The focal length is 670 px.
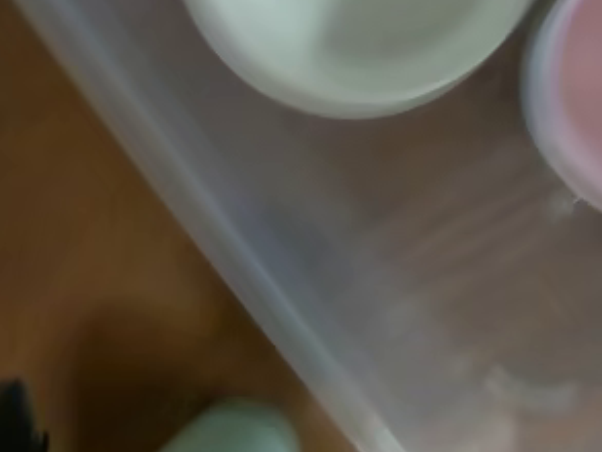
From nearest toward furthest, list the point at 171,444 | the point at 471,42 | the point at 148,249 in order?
the point at 471,42 → the point at 171,444 → the point at 148,249

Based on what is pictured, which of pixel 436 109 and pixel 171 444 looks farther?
pixel 171 444

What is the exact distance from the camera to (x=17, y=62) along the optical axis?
33.9cm

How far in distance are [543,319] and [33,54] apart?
278 mm

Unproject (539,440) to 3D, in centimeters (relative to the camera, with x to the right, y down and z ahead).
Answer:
(11.3, 10.2, 31.8)

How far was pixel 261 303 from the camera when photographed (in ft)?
1.107

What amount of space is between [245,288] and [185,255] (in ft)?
0.113

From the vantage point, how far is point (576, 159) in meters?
0.186

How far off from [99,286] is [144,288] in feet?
0.085

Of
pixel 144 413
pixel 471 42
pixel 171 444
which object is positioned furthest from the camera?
pixel 144 413

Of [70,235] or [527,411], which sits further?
[70,235]

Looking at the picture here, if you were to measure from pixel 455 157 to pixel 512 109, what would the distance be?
0.106ft

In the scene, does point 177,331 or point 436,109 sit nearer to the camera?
point 436,109

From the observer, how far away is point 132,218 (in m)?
0.344

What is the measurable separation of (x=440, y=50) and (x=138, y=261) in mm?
196

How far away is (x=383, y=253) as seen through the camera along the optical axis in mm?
314

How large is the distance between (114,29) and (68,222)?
0.514 feet

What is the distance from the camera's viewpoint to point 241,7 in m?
0.230

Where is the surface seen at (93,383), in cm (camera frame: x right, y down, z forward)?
(-11.2, 8.4, 37.6)

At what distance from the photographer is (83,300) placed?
364 mm

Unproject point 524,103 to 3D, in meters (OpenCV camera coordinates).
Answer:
(0.097, -0.053, 0.279)

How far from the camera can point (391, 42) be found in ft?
0.824

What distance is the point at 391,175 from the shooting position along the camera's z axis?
30.3cm
